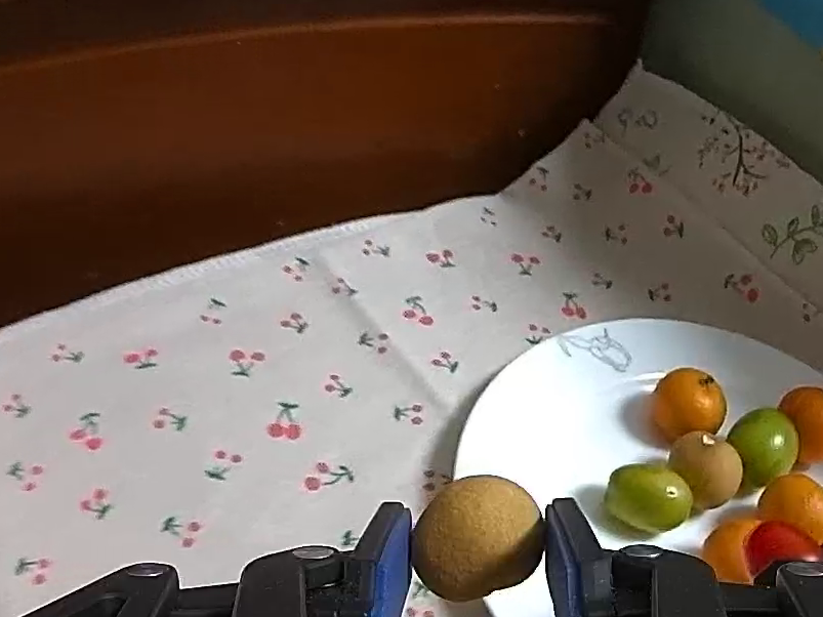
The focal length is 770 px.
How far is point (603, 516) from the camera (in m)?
0.27
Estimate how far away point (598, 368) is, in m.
0.32
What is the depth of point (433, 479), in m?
0.28
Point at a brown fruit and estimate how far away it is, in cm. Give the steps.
Position in the image: (479, 537)
Opposite edges: (479, 475), (479, 599)
Size in the image = 599 − 475 = 124 px
Real size ≈ 2.4 cm
Distance = focal length × real size / size in the image = 770 × 2.4 / 124 = 14.9 cm
